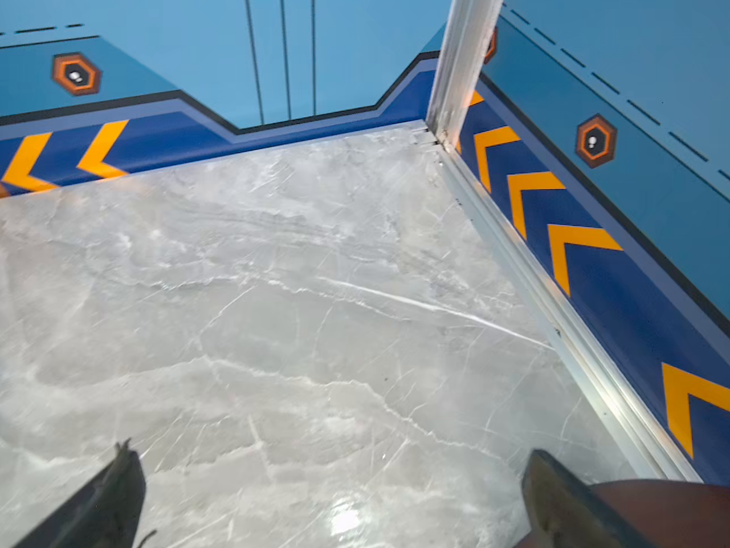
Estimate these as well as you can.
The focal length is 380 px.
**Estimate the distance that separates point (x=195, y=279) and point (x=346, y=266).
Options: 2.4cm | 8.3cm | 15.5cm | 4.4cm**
15.5cm

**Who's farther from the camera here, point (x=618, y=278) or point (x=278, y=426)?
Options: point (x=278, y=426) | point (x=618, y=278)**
point (x=618, y=278)

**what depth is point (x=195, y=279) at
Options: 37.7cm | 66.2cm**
37.7cm

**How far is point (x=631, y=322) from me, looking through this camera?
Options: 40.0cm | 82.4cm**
40.0cm

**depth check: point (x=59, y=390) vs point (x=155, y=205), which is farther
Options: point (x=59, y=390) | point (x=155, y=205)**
point (x=155, y=205)

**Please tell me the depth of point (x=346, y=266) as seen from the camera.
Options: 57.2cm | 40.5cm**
40.5cm

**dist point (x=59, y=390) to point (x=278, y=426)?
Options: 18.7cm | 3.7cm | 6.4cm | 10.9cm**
18.7cm

